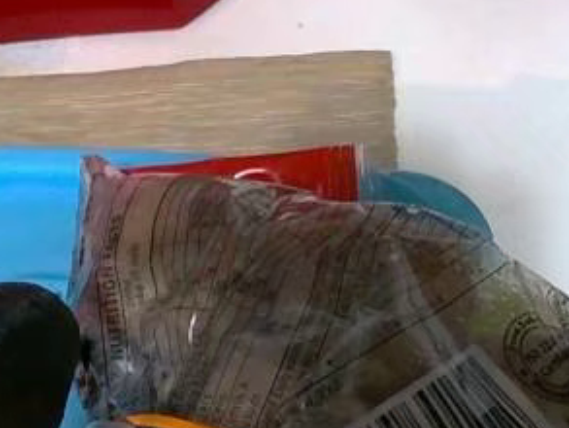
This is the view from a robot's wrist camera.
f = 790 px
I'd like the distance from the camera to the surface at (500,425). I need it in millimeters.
The depth is 97 mm.
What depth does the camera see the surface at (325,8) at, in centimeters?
Roughly 31.8 cm from the viewpoint.
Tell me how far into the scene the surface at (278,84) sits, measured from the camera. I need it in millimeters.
298 mm or so.
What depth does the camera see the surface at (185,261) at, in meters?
Close to 0.108 m.
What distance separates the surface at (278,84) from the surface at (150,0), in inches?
I'd say 2.5 in.
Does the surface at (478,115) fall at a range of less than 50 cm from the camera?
yes
